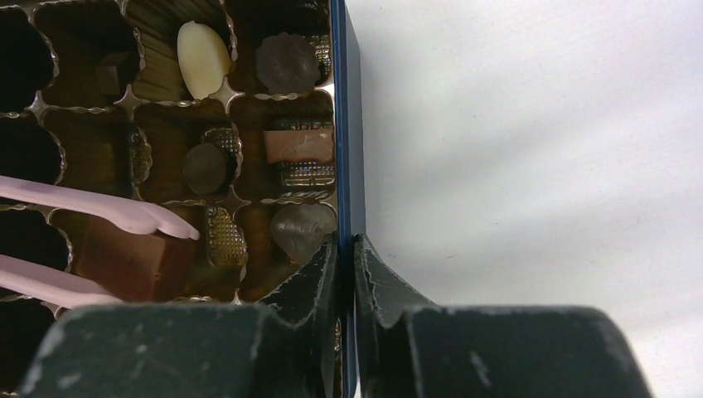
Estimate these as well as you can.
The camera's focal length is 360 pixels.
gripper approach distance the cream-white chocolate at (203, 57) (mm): 77
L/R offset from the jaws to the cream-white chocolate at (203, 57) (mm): left: 68
